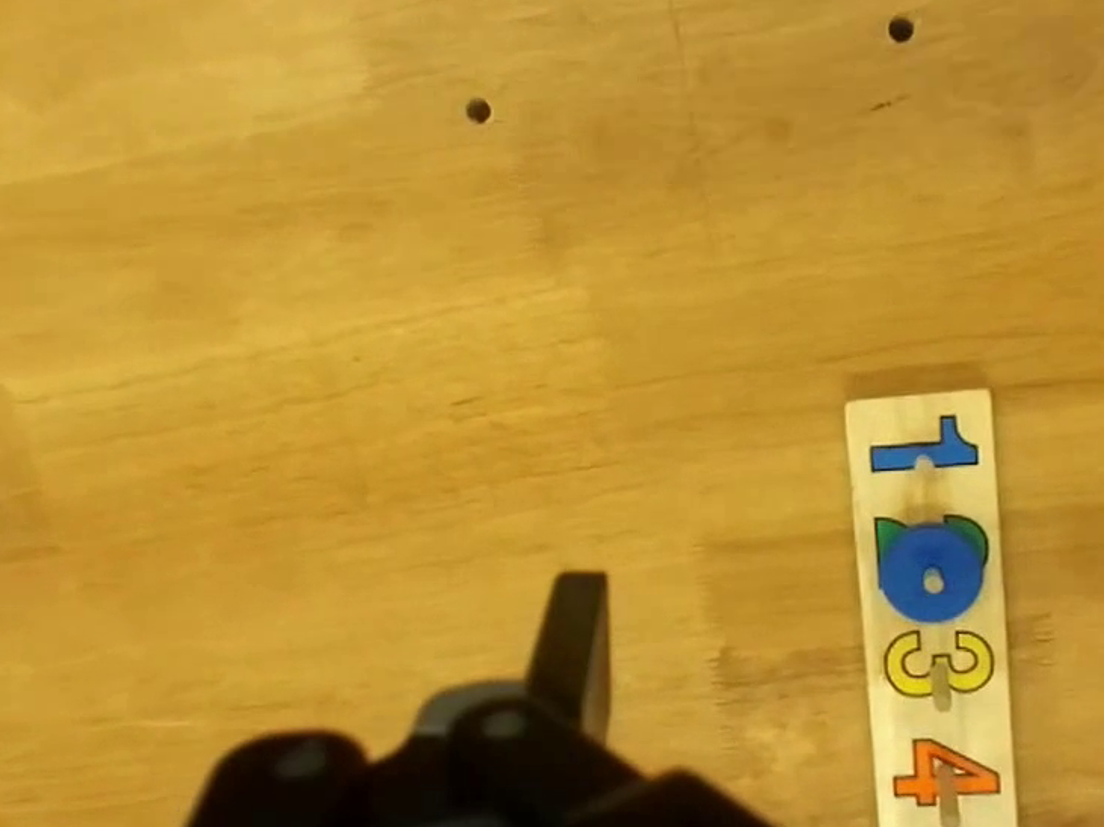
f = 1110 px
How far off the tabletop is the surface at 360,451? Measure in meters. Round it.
0.00 metres.
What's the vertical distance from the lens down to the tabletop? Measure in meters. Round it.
0.42 metres.
